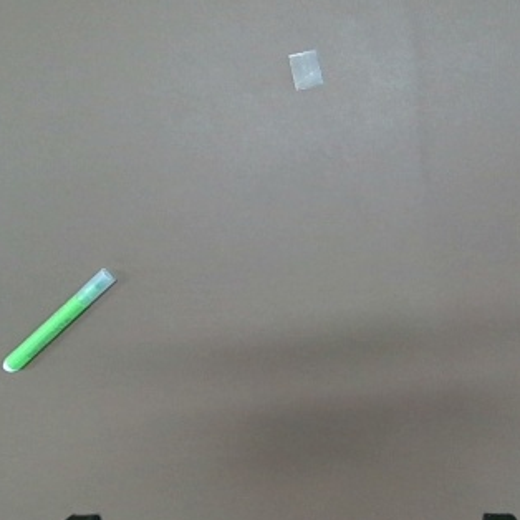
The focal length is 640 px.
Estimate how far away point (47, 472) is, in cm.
60.8
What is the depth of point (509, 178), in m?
0.55
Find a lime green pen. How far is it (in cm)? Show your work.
Position in the image: (77, 303)
Opposite edges: (6, 370), (110, 273)
Apparent size = sqrt((110 - 6)**2 + (370 - 273)**2) = 142 px
True size ~ 13.6 cm
Distance from the camera = focal length * true size / apparent size = 640 * 13.6 / 142 = 61.3 cm
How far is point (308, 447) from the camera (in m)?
0.60
